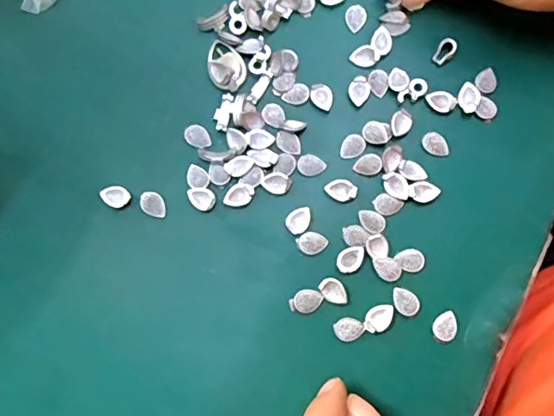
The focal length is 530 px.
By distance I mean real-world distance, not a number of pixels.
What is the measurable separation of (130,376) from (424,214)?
5.87 inches

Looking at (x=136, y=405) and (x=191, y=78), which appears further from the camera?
(x=191, y=78)

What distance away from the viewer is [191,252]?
0.24 metres

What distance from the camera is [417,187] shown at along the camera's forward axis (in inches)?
9.50

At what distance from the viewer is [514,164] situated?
0.25 metres

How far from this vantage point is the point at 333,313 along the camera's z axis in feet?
0.77

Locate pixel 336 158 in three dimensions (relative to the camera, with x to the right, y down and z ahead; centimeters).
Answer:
(2.8, -2.3, 24.8)

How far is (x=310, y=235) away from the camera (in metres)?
0.24

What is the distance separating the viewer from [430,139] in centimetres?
24.7

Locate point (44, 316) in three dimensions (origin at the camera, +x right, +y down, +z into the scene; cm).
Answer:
(-10.4, 4.8, 23.6)

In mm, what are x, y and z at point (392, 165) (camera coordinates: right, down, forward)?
(53, -20, 243)

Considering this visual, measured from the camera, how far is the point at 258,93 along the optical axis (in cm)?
25.3

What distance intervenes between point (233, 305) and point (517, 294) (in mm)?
126

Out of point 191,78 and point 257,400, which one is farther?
point 191,78

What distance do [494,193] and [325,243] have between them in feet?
0.27

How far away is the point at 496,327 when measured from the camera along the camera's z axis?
230 mm

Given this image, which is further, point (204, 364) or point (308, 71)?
point (308, 71)

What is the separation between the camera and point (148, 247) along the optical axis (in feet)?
0.80

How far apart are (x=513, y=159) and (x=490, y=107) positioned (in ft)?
0.09

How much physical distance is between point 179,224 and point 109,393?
0.08 m

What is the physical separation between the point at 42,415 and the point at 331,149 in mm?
174
